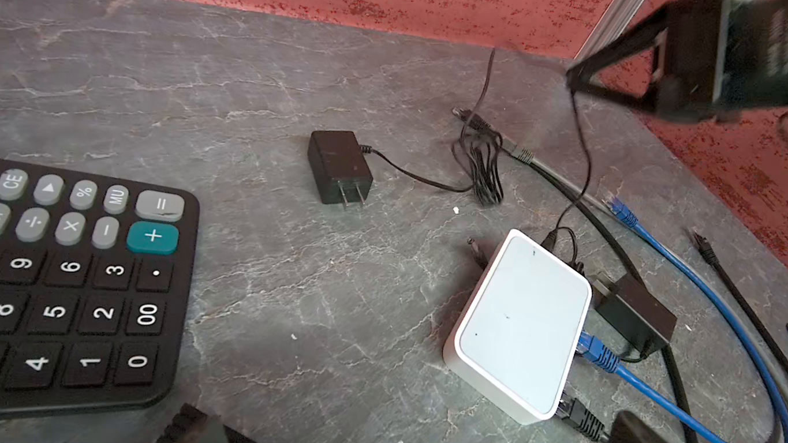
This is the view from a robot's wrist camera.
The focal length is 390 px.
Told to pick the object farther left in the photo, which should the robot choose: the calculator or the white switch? The calculator.
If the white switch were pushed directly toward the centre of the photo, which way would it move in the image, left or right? Left.
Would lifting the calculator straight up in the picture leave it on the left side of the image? Yes.
